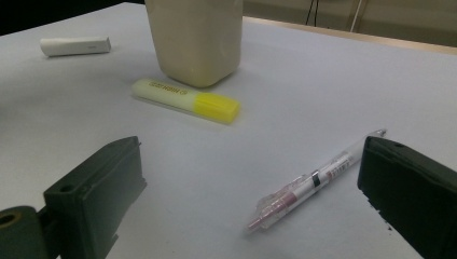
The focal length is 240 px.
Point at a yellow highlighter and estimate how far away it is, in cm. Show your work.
Pixel: (185, 99)
Edges: (182, 109), (189, 88)
Span in pixels = √((189 - 182)² + (109 - 88)²) = 22 px
Real span ≈ 2.3 cm
Distance = focal length · real span / span in pixels = 240 · 2.3 / 22 = 25.1 cm
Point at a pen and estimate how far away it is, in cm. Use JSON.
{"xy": [315, 179], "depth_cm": 15.8}
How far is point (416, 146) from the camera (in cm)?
19.2
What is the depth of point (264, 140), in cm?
20.0
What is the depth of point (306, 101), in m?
0.243
